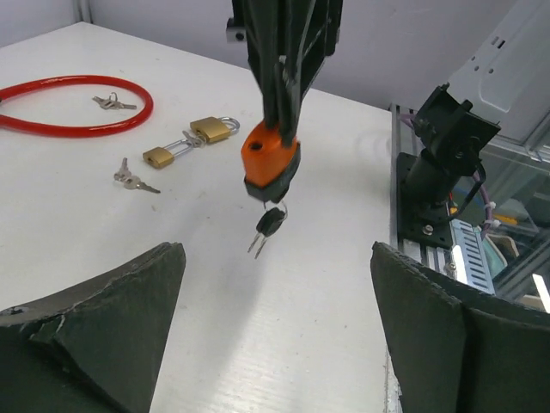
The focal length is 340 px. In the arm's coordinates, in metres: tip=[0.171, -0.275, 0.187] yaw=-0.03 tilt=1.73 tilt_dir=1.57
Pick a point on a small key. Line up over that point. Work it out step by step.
Small key: pixel (132, 182)
Going straight down, the gripper lands at: (240, 396)
Offset right in the picture ≈ -0.151 m
Offset up in the picture ≈ 0.221 m
Picture right, in the arm's axes = (cos(yaw), sin(yaw)) = (cos(-0.03), sin(-0.03)) = (1.000, -0.030)
Picture up, in the arm's axes = (-sin(yaw), cos(yaw)) = (0.030, 1.000)
Move = offset right × picture right + offset up × picture up = -0.151 × (1.000, -0.030) + 0.221 × (0.030, 1.000) = (-0.144, 0.226) m
New position = tip + move = (0.171, -0.275) + (-0.144, 0.226) = (0.027, -0.049) m
Distance to move = √((-0.144)² + 0.226²) = 0.268 m
Lined up before moving (within 0.02 m)? 0.268 ≥ 0.02, so no
